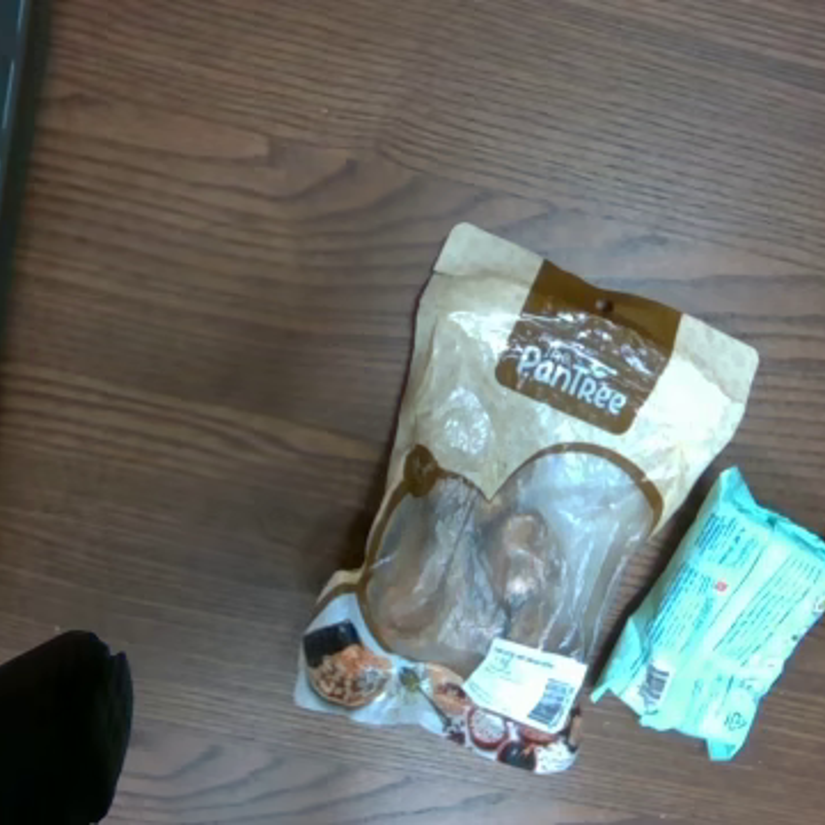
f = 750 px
How far off is the teal packet seen at (745,587) from whoever took this picture?
(A) 18.7 inches
(B) 13.2 inches
(C) 9.3 inches
B
The teal packet seen at (745,587) width?
(A) 1.4 inches
(B) 2.8 inches
B
What size is the teal packet seen at (745,587) along its longest edge?
(A) 4.5 inches
(B) 2.5 inches
A
Estimate the camera's range to the brown snack pouch seen at (578,388).
(A) 13.1 inches
(B) 19.3 inches
A
